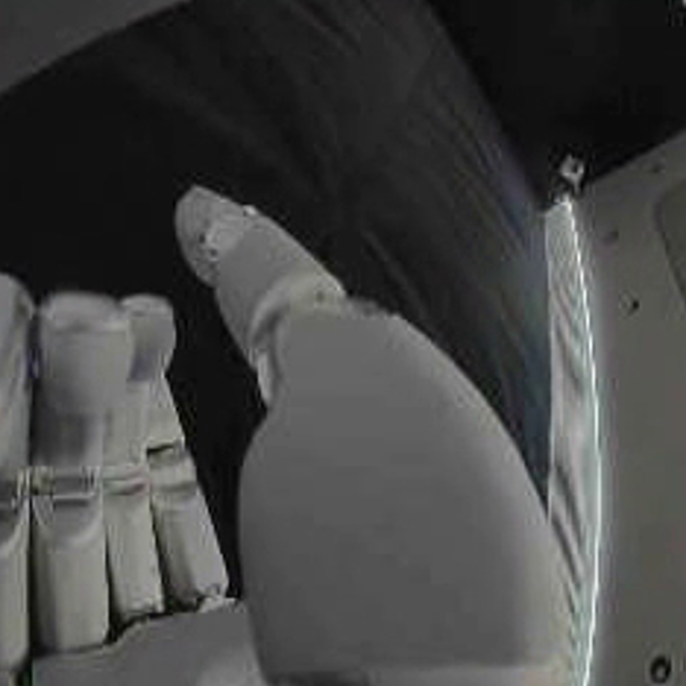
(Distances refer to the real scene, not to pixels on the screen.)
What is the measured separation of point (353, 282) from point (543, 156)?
8.699 feet

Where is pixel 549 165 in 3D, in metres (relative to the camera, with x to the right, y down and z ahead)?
(1.628, -1.074, 2.824)

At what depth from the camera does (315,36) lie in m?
1.175

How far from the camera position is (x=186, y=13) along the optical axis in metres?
0.795

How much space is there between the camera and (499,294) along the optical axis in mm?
1578

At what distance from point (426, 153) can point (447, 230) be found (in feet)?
0.908

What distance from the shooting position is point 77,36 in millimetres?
251

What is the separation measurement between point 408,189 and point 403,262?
283 millimetres

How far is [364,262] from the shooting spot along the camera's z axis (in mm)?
956

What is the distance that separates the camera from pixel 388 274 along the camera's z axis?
101.1 centimetres

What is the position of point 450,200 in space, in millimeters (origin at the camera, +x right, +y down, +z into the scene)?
(416, -426, 1475)

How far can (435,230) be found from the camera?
129.4cm

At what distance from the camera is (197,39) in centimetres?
79.9

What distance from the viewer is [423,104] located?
1.638 m

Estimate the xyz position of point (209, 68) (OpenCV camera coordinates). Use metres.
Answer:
(-0.276, -0.512, 0.794)

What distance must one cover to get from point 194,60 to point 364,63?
2.582 ft
